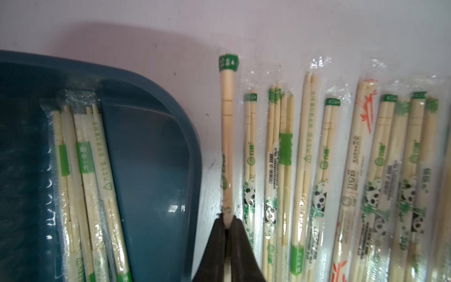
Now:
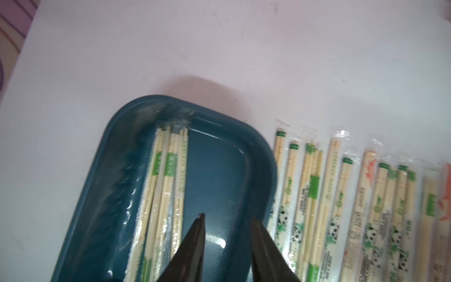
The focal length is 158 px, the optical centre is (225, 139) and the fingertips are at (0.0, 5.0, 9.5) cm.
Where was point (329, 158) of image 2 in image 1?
[304, 103]
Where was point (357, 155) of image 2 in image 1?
[347, 90]
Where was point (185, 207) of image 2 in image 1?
[120, 207]
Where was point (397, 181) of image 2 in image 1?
[410, 117]
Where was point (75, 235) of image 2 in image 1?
out of view
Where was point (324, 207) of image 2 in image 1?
[303, 173]
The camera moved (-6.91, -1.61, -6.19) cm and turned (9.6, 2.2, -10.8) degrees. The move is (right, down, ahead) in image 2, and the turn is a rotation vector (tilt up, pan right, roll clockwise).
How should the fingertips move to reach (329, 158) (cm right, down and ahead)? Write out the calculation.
Match in image 1: (304, 103)
Lens distortion: small
With the camera's turn undone = (304, 103) rotated by (-9.6, -2.2, 10.8) degrees = (298, 145)
Shift in x = 298 − 329 = -31 px
Pixels from centre = 298 − 225 = 73 px
Depth = (focal length × move right − pixels from centre × move ahead) ÷ shift = (158 × (-6.91) − 73 × (-6.19)) ÷ (-31) = (-1091.78 − (-451.87)) ÷ (-31) = -639.91 ÷ (-31) = 20.6 cm
Right of the camera ≈ 13.6 cm
Down from the camera ≈ 2.3 cm
From the fingertips = (right, down, depth) − fingertips = (13.6, 2.3, 20.6) − (0.0, 5.0, 9.5) = (13.6, -2.7, 11.1) cm
Is that point where the fingertips would close? no
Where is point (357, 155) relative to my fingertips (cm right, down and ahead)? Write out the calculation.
Match in image 1: (347, 90)
Lens distortion: small
With the camera's turn undone = (347, 90) rotated by (-9.6, -2.2, 10.8) degrees = (339, 140)
Shift in x = 339 − 357 = -18 px
Pixels from centre = 339 − 225 = 114 px
Depth = (focal length × move right − pixels from centre × move ahead) ÷ shift = (158 × (-6.91) − 114 × (-6.19)) ÷ (-18) = (-1091.78 − (-705.66)) ÷ (-18) = -386.12 ÷ (-18) = 21.5 cm
Right of the camera = (x − centre x) × depth ÷ focal length = (357 − 225) × 21.5 ÷ 158 = 18.0 cm
Down from the camera = (y − centre y) × depth ÷ focal length = (155 − 139) × 21.5 ÷ 158 = 2.2 cm
From the fingertips = (right, down, depth) − fingertips = (18.0, 2.2, 21.5) − (0.0, 5.0, 9.5) = (18.0, -2.8, 12.0) cm
Is that point where the fingertips would close? no
